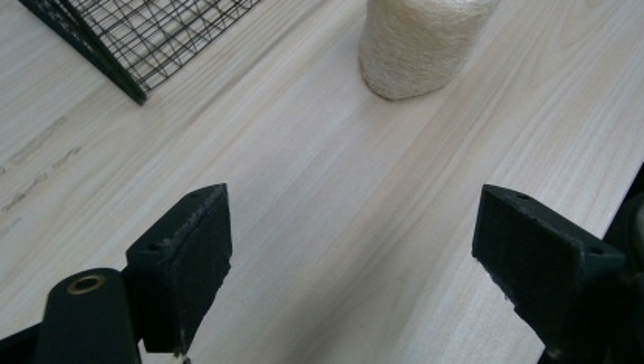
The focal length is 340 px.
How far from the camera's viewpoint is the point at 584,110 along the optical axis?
19.6 centimetres

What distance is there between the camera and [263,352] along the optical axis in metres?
0.159

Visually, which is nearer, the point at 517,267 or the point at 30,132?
the point at 517,267

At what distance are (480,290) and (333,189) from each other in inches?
3.52

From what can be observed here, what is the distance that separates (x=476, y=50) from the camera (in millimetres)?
217

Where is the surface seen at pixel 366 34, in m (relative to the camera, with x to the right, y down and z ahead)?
(0.024, -0.081, 0.184)

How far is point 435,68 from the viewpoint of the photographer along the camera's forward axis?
17.6cm

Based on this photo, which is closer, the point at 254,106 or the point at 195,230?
the point at 195,230

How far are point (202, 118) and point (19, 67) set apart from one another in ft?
0.462

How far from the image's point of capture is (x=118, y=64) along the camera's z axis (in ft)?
0.659

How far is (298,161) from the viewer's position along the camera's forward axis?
19.3 cm

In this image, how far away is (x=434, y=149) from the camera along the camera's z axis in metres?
0.192

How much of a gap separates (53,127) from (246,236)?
5.80 inches

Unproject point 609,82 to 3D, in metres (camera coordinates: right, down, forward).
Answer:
(0.174, -0.060, 0.202)

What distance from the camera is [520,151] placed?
0.620ft

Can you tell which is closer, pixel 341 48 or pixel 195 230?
pixel 195 230

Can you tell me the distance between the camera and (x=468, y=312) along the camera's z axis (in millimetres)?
160

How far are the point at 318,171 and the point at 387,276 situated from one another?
68mm

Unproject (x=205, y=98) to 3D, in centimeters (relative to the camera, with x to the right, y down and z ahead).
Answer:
(-7.4, -5.3, 21.3)

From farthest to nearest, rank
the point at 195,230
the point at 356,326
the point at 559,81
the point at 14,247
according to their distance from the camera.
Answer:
the point at 559,81
the point at 14,247
the point at 356,326
the point at 195,230

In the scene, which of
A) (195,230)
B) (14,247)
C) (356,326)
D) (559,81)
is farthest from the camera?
(559,81)

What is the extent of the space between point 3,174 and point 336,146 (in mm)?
200

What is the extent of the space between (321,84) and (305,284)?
0.121 m
